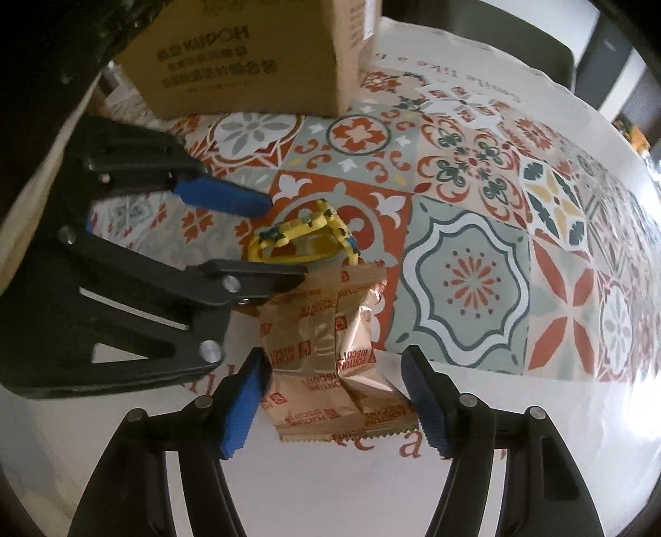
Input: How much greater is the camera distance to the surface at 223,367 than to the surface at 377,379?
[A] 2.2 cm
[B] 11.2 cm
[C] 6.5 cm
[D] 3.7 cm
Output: D
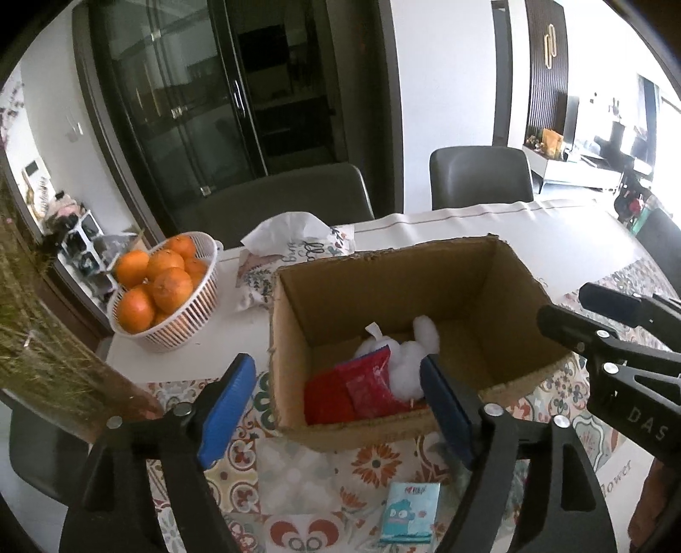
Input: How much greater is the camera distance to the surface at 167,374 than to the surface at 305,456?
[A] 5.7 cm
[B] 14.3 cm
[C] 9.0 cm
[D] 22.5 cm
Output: C
